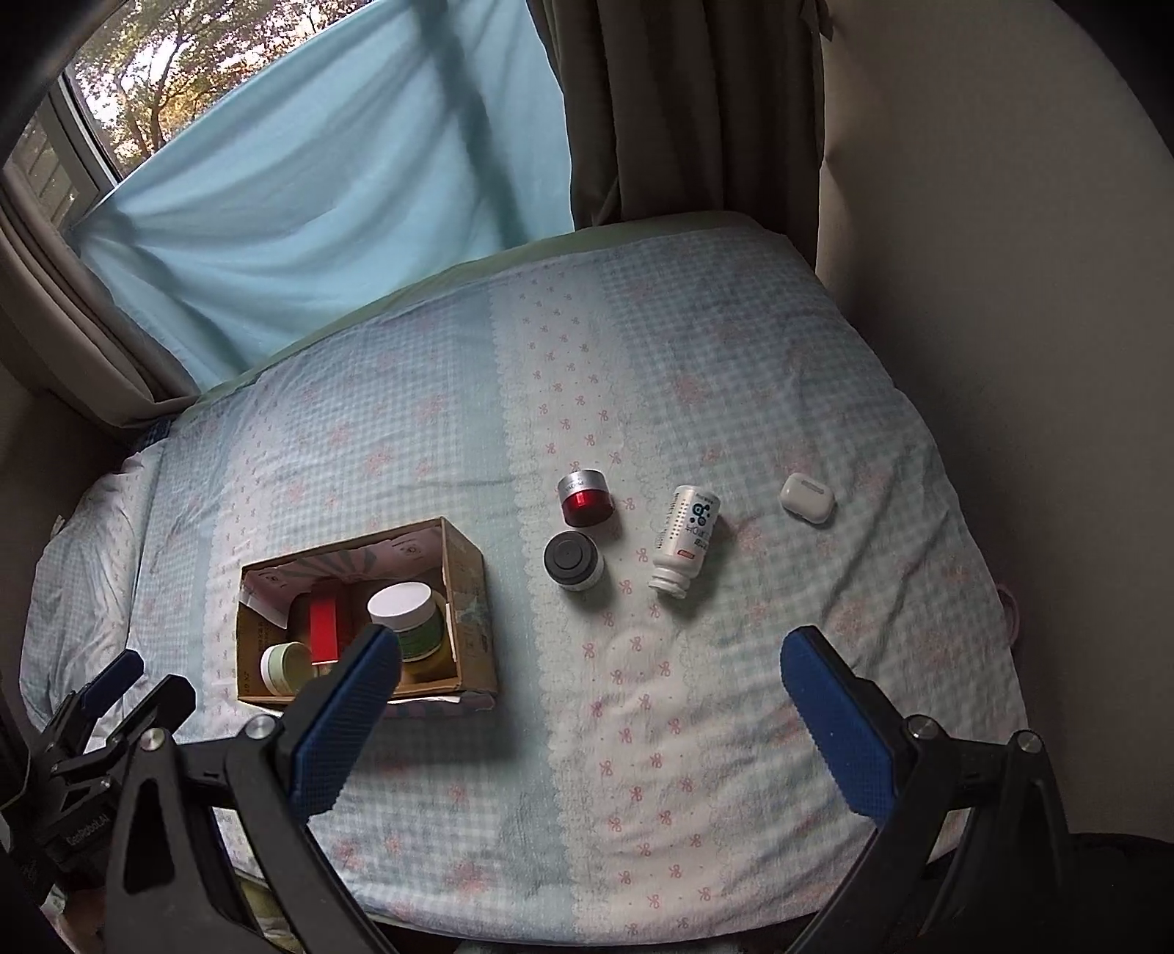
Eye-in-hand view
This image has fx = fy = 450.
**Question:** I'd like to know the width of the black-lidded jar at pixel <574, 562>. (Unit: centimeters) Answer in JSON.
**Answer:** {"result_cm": 5.4}

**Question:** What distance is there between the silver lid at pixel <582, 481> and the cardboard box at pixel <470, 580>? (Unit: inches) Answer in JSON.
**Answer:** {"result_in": 6.1}

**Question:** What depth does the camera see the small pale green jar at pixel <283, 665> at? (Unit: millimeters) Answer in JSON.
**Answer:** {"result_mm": 411}

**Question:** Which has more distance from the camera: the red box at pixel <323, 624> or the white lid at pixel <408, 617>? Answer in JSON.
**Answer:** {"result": "red box"}

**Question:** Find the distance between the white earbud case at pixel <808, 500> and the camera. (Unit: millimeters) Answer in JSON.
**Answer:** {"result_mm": 431}

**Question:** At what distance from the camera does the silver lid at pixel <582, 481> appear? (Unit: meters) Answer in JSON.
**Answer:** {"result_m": 0.465}

